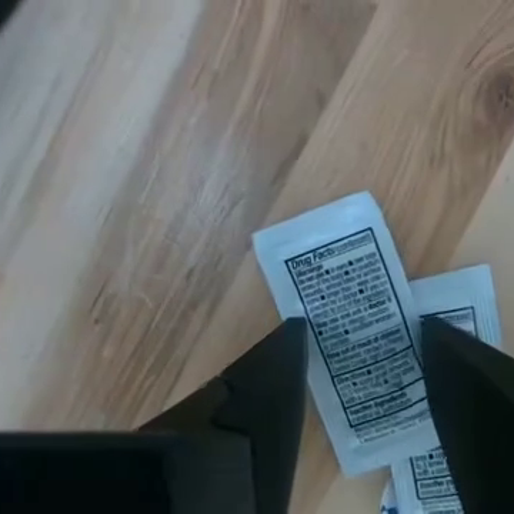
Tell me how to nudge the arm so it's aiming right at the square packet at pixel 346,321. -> Lining up the fingers on the square packet at pixel 346,321 means moving them 5 millimeters left and 4 millimeters up.
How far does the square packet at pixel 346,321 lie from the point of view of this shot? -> From the viewpoint of this photo, the square packet at pixel 346,321 is 111 millimeters away.
